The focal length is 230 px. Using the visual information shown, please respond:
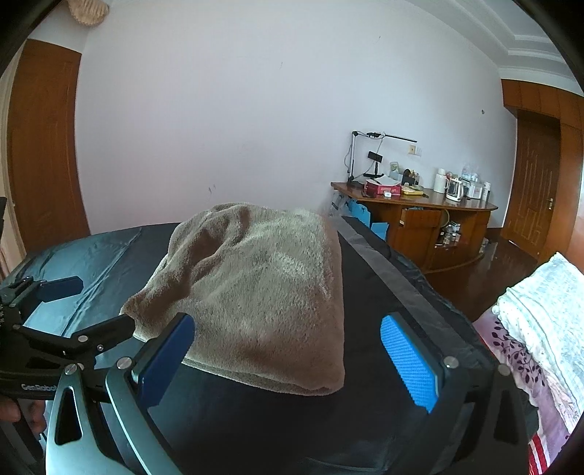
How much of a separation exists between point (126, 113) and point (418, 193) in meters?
2.396

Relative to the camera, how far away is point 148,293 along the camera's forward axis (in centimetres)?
20.7

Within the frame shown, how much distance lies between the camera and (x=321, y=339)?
18.7 cm

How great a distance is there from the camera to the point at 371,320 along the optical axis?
12.23 inches

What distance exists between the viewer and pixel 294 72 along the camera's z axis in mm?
1254

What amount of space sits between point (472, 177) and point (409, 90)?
3.869 ft

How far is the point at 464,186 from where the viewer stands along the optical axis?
1.676m

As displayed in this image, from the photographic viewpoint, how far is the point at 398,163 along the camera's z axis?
1701 millimetres

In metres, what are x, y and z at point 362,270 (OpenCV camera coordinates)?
(0.144, 0.037, 0.420)

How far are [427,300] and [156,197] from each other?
1813mm

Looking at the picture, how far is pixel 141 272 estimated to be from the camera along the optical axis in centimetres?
38.9

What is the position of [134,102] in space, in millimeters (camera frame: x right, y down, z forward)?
(-1155, -1121, 1141)

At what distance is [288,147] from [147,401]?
168.1 centimetres

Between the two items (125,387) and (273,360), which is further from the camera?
(273,360)

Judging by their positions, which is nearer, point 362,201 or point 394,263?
point 394,263

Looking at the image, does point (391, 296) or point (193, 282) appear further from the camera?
point (391, 296)

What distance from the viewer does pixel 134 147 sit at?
4.304ft

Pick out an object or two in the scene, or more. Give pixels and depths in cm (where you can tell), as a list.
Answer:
- wooden door [536, 182]
- wooden desk [419, 207]: 143.0 cm
